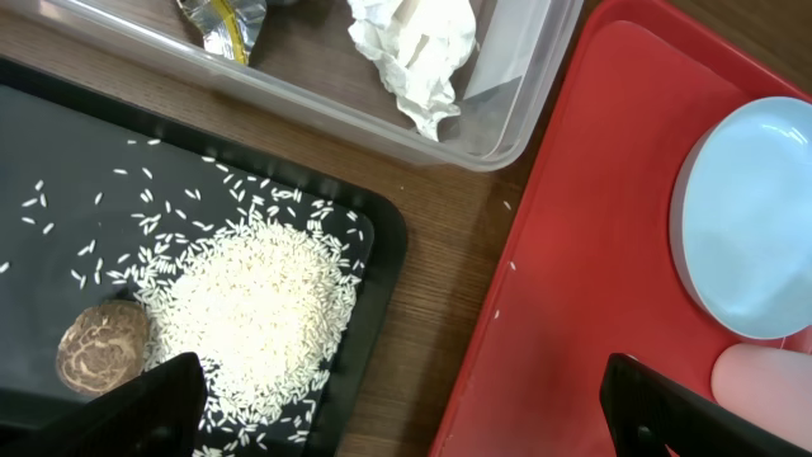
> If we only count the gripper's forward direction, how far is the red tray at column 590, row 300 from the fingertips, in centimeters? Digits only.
17.3
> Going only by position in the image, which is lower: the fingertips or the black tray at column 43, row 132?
the fingertips
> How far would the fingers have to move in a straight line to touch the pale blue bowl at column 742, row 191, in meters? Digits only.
0.359
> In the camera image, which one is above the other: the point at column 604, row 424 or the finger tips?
the finger tips
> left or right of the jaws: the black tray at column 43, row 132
left
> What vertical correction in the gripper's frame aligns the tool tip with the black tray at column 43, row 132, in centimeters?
up: 2.5
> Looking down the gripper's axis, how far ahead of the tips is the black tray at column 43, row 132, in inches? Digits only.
5.4
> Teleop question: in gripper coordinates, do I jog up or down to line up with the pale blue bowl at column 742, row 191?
down
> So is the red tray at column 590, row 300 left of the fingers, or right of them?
right
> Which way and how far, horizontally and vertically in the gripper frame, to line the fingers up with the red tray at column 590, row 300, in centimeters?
right: 13.3 and down: 10.4
